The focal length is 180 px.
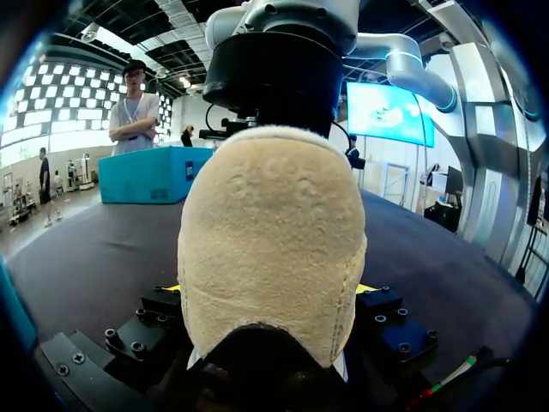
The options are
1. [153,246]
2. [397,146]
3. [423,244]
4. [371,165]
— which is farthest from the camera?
[371,165]

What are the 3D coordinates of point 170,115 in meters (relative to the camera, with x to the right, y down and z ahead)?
(-3.998, -3.687, 5.542)

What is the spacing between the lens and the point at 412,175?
251.8cm

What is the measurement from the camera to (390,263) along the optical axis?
0.19 meters

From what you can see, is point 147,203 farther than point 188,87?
No

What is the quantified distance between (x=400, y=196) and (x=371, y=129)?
1945mm

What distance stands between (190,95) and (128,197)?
23.663 feet

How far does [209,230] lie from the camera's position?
4.9cm

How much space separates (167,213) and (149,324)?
0.34m

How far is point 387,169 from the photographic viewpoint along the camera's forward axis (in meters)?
2.74

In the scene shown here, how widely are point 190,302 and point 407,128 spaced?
2.13 m

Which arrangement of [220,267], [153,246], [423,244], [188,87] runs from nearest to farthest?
[220,267], [153,246], [423,244], [188,87]

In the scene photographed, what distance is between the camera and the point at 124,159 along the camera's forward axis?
0.34 meters

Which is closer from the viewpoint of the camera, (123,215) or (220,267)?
(220,267)

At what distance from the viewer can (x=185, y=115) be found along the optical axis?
18.279 feet

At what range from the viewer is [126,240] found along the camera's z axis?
0.21 m

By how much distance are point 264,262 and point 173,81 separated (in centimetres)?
739.6

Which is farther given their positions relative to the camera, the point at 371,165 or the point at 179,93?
the point at 179,93

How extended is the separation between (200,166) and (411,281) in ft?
2.01

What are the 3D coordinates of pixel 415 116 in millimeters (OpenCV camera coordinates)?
(1500, -987, 1269)

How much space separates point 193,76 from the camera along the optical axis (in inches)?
182.39

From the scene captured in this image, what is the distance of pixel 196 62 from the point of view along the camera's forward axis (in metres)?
3.68

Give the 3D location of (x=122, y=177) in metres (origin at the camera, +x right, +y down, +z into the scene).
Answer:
(-0.407, -0.089, 0.359)
